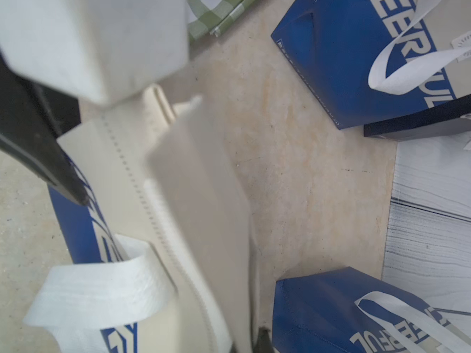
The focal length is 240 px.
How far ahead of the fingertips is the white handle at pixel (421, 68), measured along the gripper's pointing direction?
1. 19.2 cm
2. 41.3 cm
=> 1
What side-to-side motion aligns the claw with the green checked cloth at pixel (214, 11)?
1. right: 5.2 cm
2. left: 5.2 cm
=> 2
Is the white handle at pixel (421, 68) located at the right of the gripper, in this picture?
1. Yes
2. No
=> 1
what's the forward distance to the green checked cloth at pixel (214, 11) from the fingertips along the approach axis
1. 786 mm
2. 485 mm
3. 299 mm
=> 3
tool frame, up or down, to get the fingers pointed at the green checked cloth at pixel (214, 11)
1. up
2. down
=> 1
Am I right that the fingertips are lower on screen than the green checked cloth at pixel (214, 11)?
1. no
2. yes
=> 2
